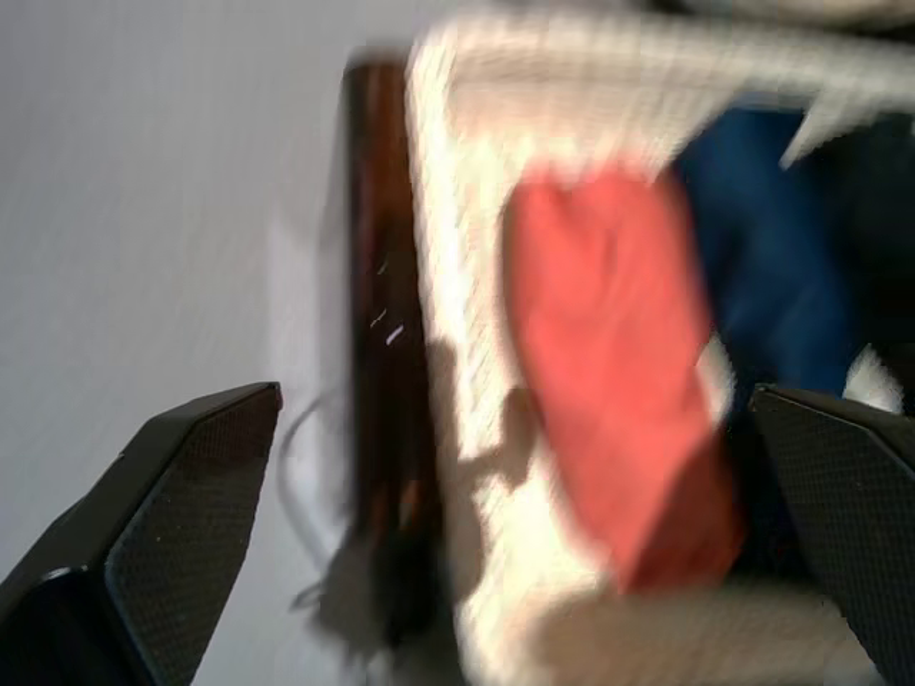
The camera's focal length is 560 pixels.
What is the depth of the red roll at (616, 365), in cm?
30.0
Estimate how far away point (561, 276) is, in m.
0.287
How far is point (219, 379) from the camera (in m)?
0.342
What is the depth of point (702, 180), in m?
0.333
